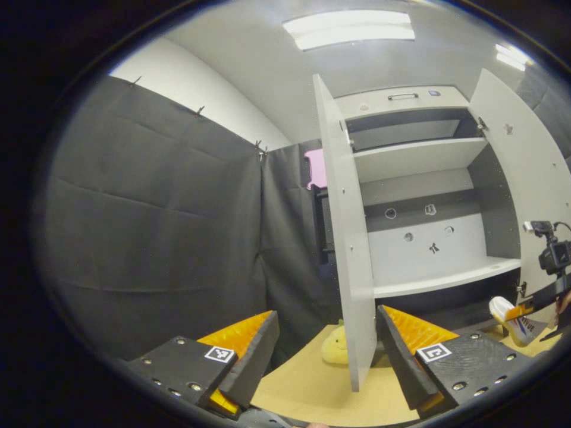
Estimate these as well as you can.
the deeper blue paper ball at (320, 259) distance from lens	Deeper blue paper ball not found
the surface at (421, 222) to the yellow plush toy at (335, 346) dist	25.1 inches
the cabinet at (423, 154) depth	18.8 inches
